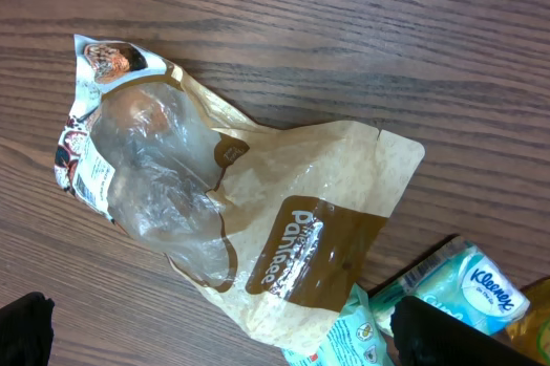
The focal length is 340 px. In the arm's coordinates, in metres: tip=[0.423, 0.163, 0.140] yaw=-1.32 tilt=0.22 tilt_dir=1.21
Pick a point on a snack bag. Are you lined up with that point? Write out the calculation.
Snack bag: at (260, 202)
Where the gripper would land: (262, 205)
Gap right in the picture: about -0.001 m
Gap up in the picture: about 0.000 m
Picture right, in the arm's axes = (cos(yaw), sin(yaw)) = (cos(-1.32), sin(-1.32)) = (0.248, -0.969)
Picture up, in the arm's axes = (-sin(yaw), cos(yaw)) = (0.969, 0.248)
Move = gap right * picture right + gap up * picture up = -0.001 * (0.248, -0.969) + 0.000 * (0.969, 0.248) = (0.000, 0.001) m
Goal = tip + move = (0.423, 0.163) + (0.000, 0.001) = (0.423, 0.164) m
Length of the move = sqrt(0.000^2 + 0.001^2) = 0.001 m
Lined up (within 0.02 m)? 0.001 < 0.02, so yes
